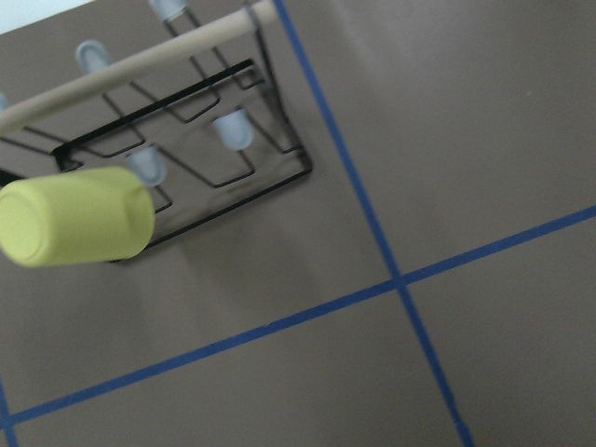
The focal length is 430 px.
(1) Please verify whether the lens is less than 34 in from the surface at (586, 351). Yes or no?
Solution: Yes
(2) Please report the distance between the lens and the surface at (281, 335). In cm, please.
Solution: About 40 cm
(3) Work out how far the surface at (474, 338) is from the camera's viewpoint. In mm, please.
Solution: About 386 mm
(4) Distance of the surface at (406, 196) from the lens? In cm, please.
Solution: About 40 cm
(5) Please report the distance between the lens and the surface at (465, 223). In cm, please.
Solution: About 39 cm
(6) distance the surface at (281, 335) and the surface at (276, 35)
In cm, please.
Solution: About 29 cm
